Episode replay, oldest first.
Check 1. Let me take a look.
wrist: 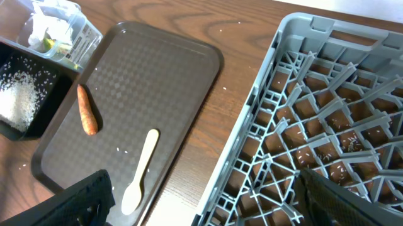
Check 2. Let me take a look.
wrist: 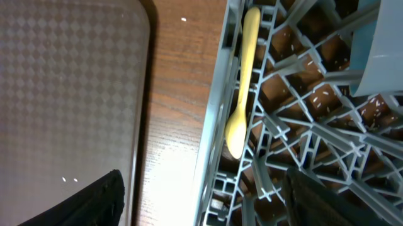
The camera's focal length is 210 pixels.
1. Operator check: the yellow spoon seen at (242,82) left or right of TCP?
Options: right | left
right
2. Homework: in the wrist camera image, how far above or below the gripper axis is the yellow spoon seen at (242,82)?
0.9 cm up.
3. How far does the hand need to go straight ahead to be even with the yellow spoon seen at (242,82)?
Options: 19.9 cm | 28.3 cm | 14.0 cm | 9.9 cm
14.0 cm
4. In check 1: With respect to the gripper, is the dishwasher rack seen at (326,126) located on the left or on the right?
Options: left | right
right
